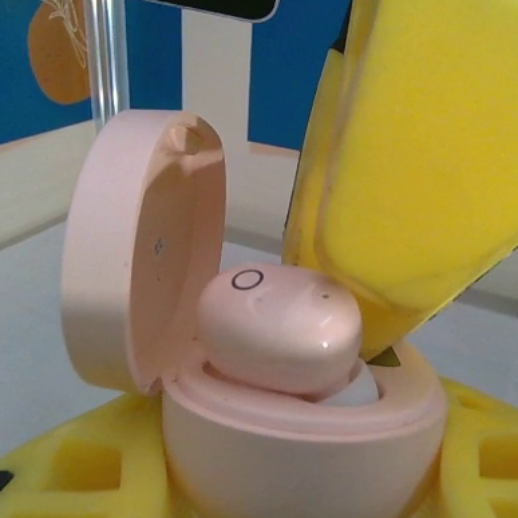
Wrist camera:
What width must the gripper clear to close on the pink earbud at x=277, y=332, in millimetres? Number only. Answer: 20
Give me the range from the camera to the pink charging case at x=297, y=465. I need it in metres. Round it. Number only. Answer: 0.06
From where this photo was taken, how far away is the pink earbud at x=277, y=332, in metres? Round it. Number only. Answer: 0.06
